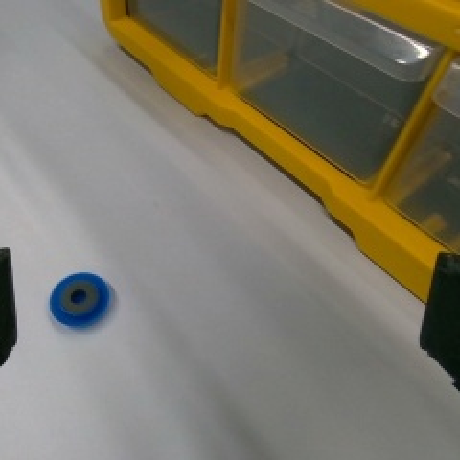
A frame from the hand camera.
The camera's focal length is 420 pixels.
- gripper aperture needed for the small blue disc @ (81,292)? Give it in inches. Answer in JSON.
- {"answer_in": 1.1}
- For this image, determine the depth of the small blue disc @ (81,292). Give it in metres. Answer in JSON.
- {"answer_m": 0.210}
